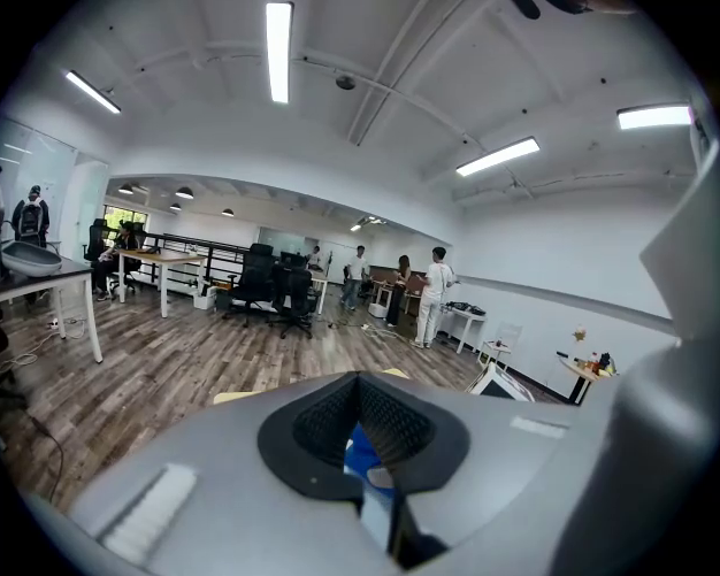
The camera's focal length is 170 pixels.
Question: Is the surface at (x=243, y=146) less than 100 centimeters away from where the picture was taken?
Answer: No.

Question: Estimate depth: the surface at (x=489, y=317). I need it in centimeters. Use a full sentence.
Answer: Seen from the camera, the surface at (x=489, y=317) lies at a depth of 304.2 centimeters.

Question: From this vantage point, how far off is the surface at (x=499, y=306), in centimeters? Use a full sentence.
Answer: The distance between the lens and the surface at (x=499, y=306) is 288.0 centimeters.

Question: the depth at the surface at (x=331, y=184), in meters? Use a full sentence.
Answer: The depth of the surface at (x=331, y=184) is 2.871 meters.

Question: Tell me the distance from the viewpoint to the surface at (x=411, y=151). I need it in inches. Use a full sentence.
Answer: The depth of the surface at (x=411, y=151) is 108.7 inches.

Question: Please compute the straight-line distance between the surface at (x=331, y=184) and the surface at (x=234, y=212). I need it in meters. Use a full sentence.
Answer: The direct distance between the surface at (x=331, y=184) and the surface at (x=234, y=212) works out to 4.040 meters.

